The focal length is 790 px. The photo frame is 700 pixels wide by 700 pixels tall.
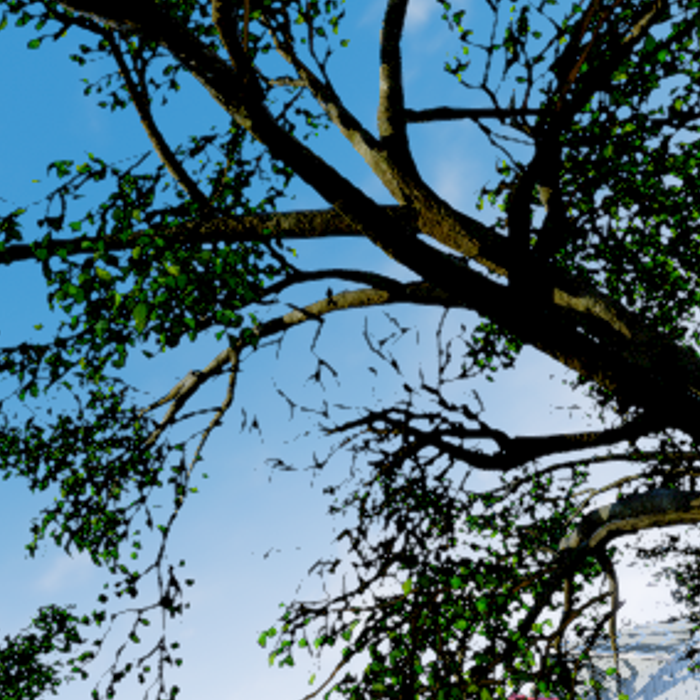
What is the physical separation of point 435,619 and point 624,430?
232cm

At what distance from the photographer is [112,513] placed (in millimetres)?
9206

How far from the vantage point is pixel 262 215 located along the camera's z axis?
8.36m

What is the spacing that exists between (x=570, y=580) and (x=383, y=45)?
21.9ft

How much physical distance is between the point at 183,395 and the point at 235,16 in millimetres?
7500

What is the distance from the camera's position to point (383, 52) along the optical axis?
8.59 m

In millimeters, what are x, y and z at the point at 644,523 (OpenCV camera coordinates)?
(2307, 1466, 7080)

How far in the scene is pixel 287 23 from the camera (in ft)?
28.7

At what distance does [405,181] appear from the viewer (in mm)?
8016

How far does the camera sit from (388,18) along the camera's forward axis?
8.72 metres

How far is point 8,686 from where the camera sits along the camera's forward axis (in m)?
26.1

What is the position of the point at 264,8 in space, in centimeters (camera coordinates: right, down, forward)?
(-100, -356, 853)

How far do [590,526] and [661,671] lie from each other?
34607 millimetres

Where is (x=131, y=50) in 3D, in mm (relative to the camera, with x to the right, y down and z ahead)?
(-2130, -2827, 7398)

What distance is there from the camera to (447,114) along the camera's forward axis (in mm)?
8997

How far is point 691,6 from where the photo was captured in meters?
8.18
